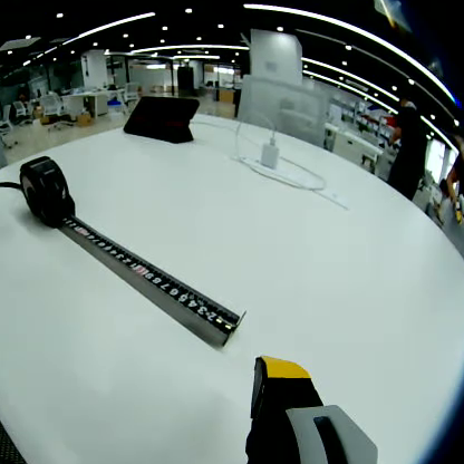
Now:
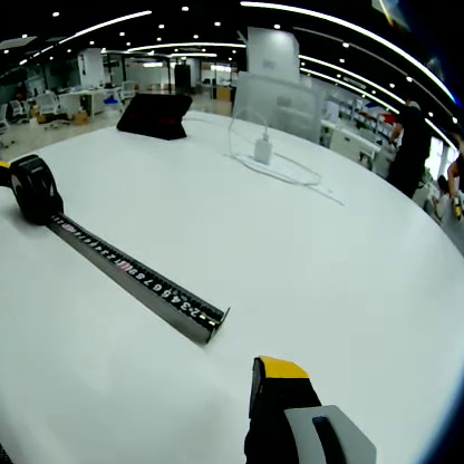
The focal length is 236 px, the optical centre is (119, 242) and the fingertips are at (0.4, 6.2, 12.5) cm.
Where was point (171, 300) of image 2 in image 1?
[188, 304]
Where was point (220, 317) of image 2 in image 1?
[236, 320]
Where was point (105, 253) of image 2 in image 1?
[120, 257]
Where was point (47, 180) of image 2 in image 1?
[59, 182]
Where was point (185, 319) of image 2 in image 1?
[202, 323]
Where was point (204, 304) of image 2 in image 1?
[220, 308]
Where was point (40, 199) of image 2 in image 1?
[53, 201]
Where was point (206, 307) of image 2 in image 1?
[222, 311]
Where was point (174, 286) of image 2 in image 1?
[190, 290]
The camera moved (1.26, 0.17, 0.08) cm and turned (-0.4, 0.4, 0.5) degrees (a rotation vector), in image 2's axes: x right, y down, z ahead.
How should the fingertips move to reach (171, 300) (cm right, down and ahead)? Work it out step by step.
Match in image 1: (188, 304)
Lens distortion: too large to triangulate
Depth ≈ 17.8 cm
Right of the camera = (x − centre x) × depth ÷ focal length = (171 − 119) × 17.8 ÷ 236 = 3.9 cm
Down from the camera = (y − centre y) × depth ÷ focal length = (300 − 242) × 17.8 ÷ 236 = 4.4 cm
From the fingertips = (right, down, depth) − fingertips = (3.9, 4.4, 17.8) − (0.4, 6.2, 12.5) = (3.5, -1.8, 5.3) cm
Between the fingers? no
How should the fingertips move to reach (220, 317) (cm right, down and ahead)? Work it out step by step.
Match in image 1: (236, 320)
Lens distortion: too large to triangulate
Depth ≈ 15.8 cm
Right of the camera ≈ 7.5 cm
Down from the camera ≈ 5.5 cm
From the fingertips = (right, down, depth) − fingertips = (7.5, 5.5, 15.8) − (0.4, 6.2, 12.5) = (7.1, -0.7, 3.3) cm
Between the fingers? no
